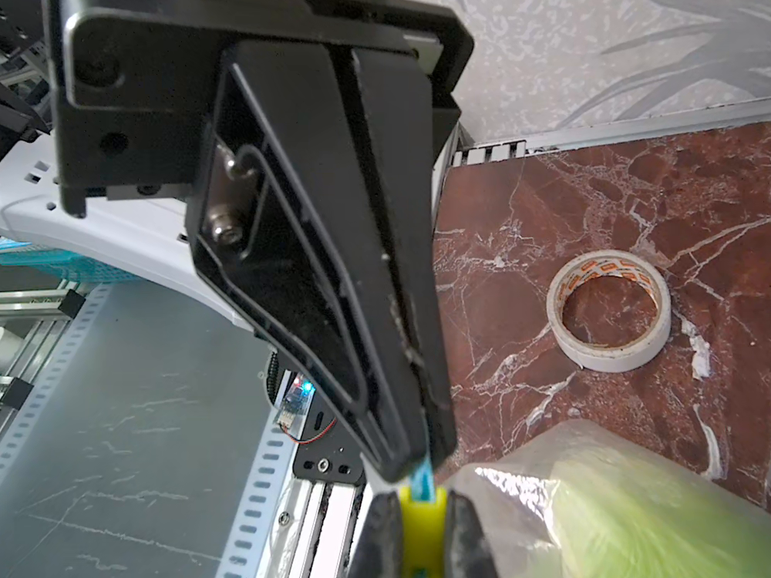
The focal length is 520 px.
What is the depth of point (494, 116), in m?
0.657
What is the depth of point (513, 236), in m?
0.515
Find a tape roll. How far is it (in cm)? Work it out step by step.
Location: (615, 360)
Edges: (608, 250), (608, 372)
Apparent size = 372 - 250 = 122 px
Physical size ~ 9.7 cm
Depth = focal length * physical size / apparent size = 520 * 9.7 / 122 = 41.3 cm
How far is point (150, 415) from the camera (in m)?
0.552
